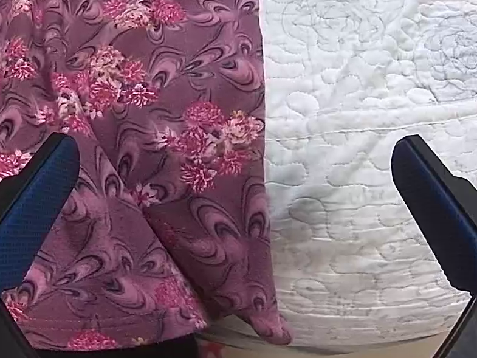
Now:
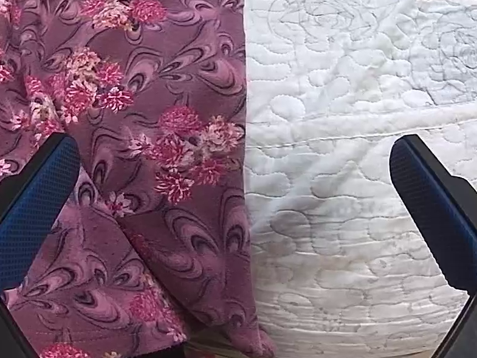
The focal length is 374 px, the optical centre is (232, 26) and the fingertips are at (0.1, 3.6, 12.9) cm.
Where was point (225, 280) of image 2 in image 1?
[247, 264]
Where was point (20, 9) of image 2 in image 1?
[42, 8]
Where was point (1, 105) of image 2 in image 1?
[26, 100]
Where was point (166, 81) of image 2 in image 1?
[188, 78]
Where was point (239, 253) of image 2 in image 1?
[261, 238]
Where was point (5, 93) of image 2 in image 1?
[30, 88]
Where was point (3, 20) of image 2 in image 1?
[25, 18]
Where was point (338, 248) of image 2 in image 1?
[351, 234]
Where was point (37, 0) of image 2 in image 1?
[59, 0]
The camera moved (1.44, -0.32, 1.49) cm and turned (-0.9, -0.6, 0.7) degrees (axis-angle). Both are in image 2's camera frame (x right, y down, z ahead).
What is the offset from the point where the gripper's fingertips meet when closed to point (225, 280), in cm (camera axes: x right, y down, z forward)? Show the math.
Match in image 1: (247, 264)
Lens distortion: too large to triangulate
Depth by eye ≈ 15.4 cm
Right of the camera ≈ -0.3 cm
Down from the camera ≈ 12.5 cm
From the fingertips = (right, down, depth) − fingertips = (-0.3, 12.5, 15.4) − (0.1, 3.6, 12.9) = (-0.4, 8.9, 2.5) cm
Between the fingers? no
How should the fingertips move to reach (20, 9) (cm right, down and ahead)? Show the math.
Match in image 1: (42, 8)
Lens distortion: too large to triangulate
Depth by eye ≈ 25.2 cm
Right of the camera ≈ -16.1 cm
Down from the camera ≈ -1.3 cm
From the fingertips = (right, down, depth) − fingertips = (-16.1, -1.3, 25.2) − (0.1, 3.6, 12.9) = (-16.2, -4.9, 12.3) cm
Between the fingers? no
